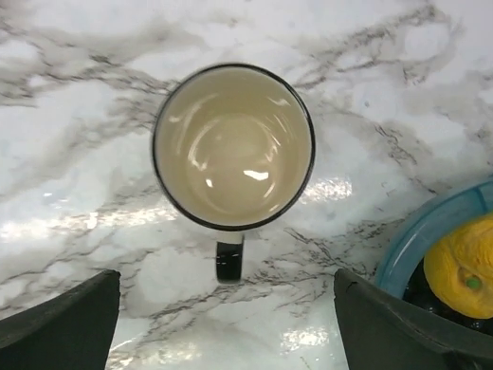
Q: Would the mug overhang the gripper more than the handle does? Answer in JSON.
A: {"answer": "yes"}
Q: Which would need a bigger patch of clear table to be put down, the handle or the mug? Answer in JSON.
A: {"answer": "the mug"}
Q: Starting a slow upward pan at the bottom of the picture, which would a viewer see before the other: the mug or the handle? Answer in JSON.
A: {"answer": "the handle"}
Q: Suppose the gripper picks items starting from the bottom of the frame and working up. Which of the mug or the handle does it pick second? Answer in JSON.
A: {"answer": "the mug"}
